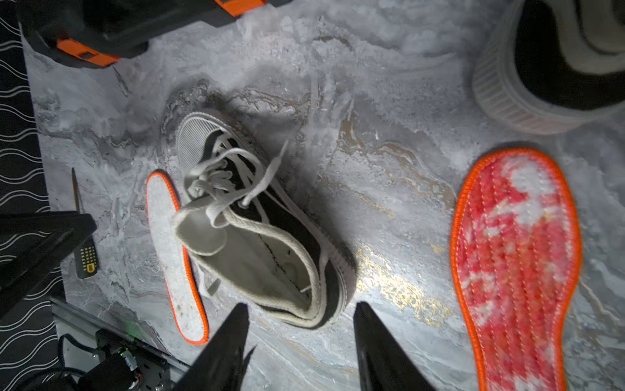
Input: Swiping the insole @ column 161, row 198 away from the gripper: left or right, from the camera's view? Return JSON.
Output: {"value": "left"}
Input: If a reach ended at the insole instead of the shoe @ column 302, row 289, which way must the arm go to fix it, left or right? Return JSON.
Output: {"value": "right"}
Input: If you scatter-plot the objects' pixel coordinates on matplotlib's default y-up axes without inverting them, which of the shoe or the insole is plotted higher? Return JSON.
Output: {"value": "the shoe"}
